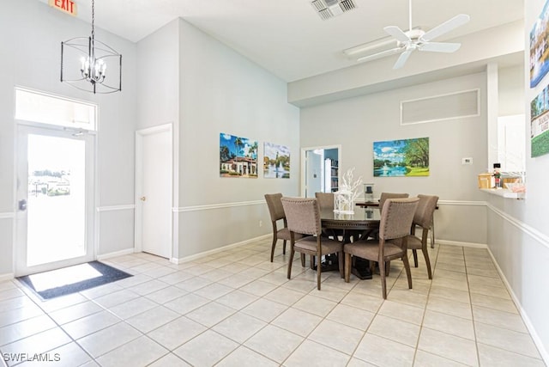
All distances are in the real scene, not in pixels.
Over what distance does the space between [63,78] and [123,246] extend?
9.14ft

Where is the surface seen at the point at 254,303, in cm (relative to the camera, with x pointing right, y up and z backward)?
(-21, -124, -260)

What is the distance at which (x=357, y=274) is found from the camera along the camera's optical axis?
3.26 m

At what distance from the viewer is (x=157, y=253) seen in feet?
14.2

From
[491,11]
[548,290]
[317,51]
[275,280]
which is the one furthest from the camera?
[317,51]

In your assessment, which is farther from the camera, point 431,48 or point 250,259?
point 250,259

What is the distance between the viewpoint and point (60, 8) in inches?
136

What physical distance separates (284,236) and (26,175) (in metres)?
3.68

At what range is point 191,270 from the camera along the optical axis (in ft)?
11.8

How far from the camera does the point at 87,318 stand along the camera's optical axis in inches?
91.9

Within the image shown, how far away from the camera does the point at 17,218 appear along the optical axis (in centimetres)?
334

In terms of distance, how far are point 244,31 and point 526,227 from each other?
4.54 metres

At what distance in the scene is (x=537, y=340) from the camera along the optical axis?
6.18ft

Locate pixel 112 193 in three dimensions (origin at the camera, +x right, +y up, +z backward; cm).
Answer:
(-276, -18, -429)

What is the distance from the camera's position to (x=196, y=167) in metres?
4.17

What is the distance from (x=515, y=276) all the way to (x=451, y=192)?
2.77m

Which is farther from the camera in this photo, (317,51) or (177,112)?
(317,51)

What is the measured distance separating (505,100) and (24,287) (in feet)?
26.0

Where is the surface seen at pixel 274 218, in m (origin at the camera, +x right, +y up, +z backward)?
(-0.01, -0.56, -4.01)

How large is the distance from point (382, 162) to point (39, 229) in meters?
6.29

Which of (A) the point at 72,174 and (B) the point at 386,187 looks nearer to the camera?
(A) the point at 72,174

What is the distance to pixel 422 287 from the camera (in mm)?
2955

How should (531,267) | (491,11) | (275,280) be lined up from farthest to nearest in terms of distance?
(491,11) > (275,280) > (531,267)
